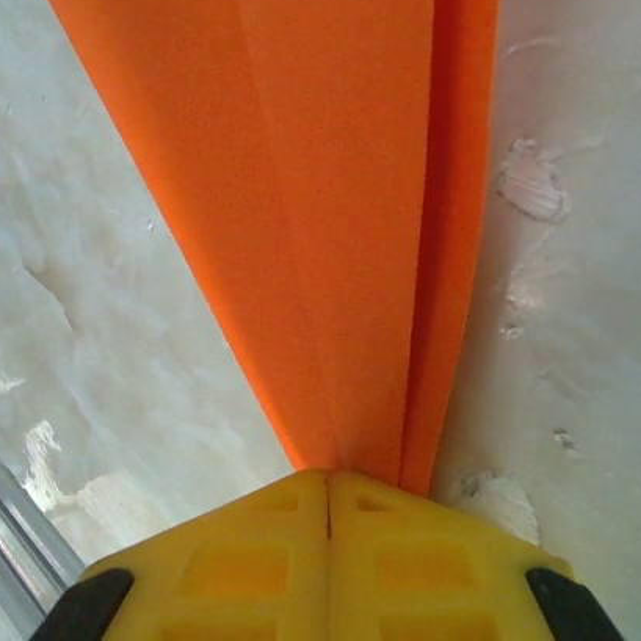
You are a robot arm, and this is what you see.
To center the paper at x=323, y=155 on the gripper's axis, what sideways and vertical motion is required? No need to be exact. left 0.00 metres and up 0.05 metres
